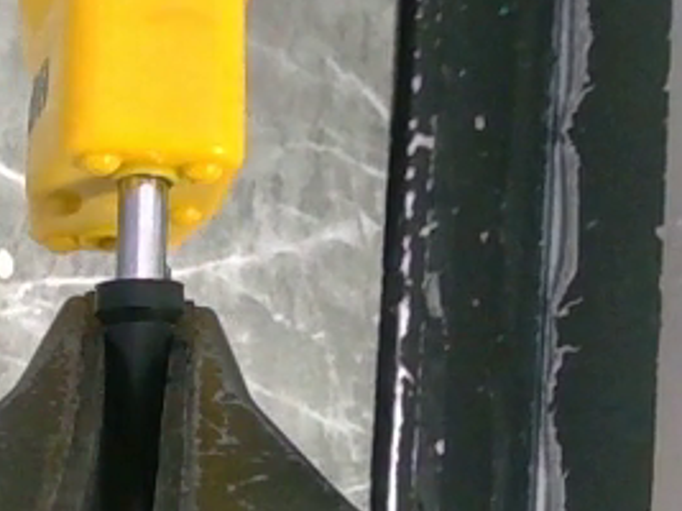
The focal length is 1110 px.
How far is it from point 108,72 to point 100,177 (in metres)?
0.012

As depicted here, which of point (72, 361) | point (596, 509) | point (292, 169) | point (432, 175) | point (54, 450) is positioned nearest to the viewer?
point (54, 450)

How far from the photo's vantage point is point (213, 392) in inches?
4.25

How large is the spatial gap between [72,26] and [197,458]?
0.061 m

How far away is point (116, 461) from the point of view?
90 mm

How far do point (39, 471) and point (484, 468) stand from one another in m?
0.349

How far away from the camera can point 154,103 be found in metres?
0.127

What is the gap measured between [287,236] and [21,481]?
0.294 metres

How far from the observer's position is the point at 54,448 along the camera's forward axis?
0.300 ft

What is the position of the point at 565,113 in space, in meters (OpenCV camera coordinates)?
(0.083, -0.054, 0.425)

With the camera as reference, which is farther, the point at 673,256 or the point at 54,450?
the point at 673,256

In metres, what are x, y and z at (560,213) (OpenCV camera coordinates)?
(0.081, -0.016, 0.429)

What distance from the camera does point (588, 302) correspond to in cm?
43.5

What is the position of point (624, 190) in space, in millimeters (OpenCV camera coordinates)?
(107, -26, 441)

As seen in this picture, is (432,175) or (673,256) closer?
(432,175)

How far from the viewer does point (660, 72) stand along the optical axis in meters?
0.448

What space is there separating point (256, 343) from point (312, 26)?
0.360 ft

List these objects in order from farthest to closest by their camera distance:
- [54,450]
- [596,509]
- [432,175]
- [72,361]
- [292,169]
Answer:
[596,509], [432,175], [292,169], [72,361], [54,450]

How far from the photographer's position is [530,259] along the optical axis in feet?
1.399

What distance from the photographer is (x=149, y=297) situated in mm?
127

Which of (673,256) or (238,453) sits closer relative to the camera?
(238,453)

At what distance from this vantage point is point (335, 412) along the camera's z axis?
15.40 inches

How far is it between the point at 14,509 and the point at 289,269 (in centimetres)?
30.1
